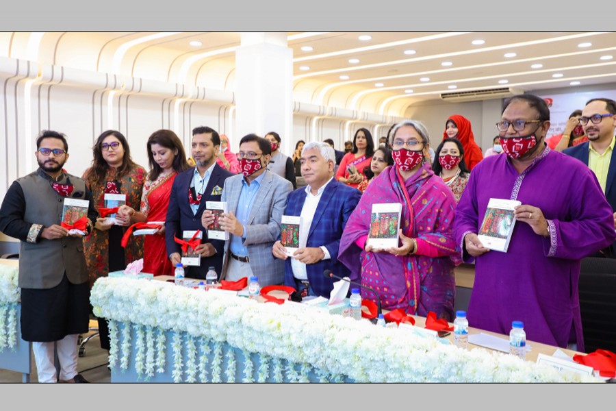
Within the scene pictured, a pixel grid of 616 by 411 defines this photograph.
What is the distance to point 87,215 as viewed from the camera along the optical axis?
3.39m

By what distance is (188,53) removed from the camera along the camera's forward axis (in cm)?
992

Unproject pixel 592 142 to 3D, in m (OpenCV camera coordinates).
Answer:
(1.87, -0.41, 3.41)

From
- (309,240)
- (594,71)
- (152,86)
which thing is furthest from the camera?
(594,71)

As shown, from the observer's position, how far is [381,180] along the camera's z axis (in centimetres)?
268

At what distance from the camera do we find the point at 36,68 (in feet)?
24.8

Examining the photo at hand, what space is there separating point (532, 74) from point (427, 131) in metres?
11.5

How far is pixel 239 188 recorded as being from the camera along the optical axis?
10.9 ft

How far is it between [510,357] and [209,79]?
10119 mm

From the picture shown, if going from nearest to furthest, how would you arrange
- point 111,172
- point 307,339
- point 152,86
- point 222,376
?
point 307,339 < point 222,376 < point 111,172 < point 152,86

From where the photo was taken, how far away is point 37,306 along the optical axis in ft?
10.8

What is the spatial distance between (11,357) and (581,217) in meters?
3.52

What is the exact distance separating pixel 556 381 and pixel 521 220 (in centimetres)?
71

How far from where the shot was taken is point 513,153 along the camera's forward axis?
7.09ft

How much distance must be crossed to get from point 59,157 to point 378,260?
218 cm

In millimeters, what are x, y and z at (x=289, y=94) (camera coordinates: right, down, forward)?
(-280, -1657, 7738)

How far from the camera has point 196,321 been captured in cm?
246

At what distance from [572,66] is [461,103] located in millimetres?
5181

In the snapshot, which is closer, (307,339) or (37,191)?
(307,339)

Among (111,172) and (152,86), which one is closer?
(111,172)

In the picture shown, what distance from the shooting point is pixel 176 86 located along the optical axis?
9.74 m

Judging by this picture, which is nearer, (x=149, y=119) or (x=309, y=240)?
(x=309, y=240)

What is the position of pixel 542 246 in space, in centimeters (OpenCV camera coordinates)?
(96, 17, 213)
